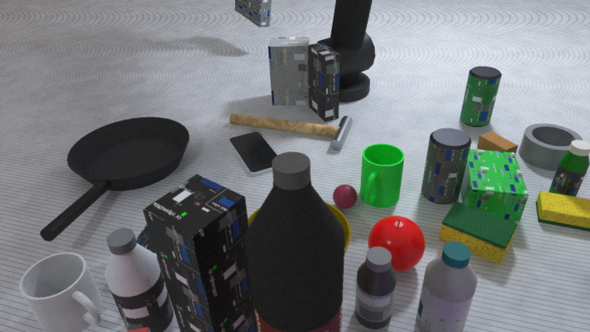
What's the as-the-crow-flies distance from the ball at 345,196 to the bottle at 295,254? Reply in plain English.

That's roughly 40.3 cm.

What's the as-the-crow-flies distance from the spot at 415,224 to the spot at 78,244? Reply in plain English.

That's roughly 54.3 cm.

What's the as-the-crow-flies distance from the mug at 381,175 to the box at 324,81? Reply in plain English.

That's roughly 33.1 cm.

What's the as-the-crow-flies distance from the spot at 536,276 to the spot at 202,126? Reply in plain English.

That's roughly 74.3 cm.

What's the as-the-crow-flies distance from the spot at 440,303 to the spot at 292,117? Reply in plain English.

That's roughly 63.6 cm.

